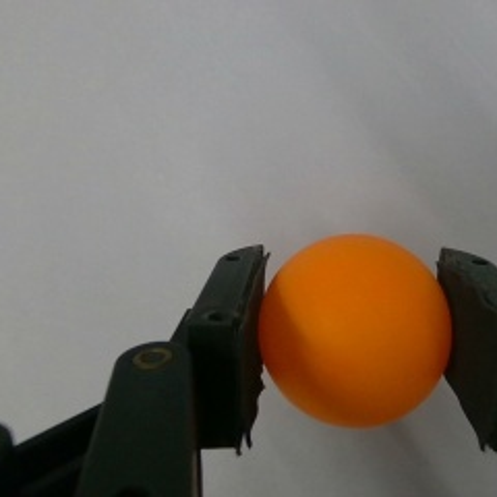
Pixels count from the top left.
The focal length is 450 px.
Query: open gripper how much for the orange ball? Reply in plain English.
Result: 1.4 inches
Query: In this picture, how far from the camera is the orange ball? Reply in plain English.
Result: 3.1 inches, roughly.
